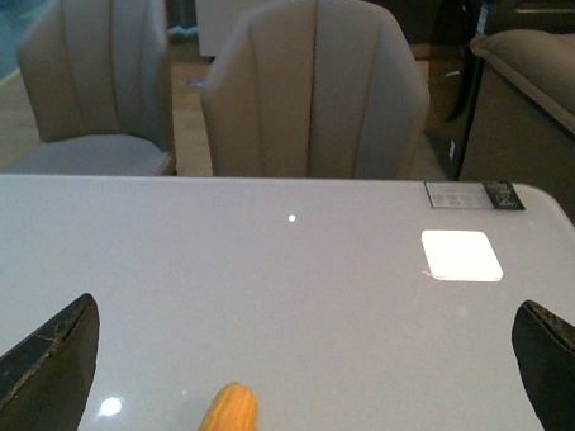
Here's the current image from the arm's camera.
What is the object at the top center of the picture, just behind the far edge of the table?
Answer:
It is a chair with a padded beige or grey backrest.
the depth at the spot at (476, 208) (cm)?
Answer:
77.1 cm
Find the depth of the spot at (270, 366). [cm]
Answer:
51.4 cm
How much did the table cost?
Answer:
The photo doesn't show the table's price, so I can't tell.
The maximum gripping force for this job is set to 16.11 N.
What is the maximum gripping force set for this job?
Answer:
16.11 N
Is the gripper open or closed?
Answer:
The gripper is open, with its two dark fingers far apart at the left and right edges.
dist the point at (473, 195) to the spot at (160, 60) (cm)?
Answer:
79.9 cm
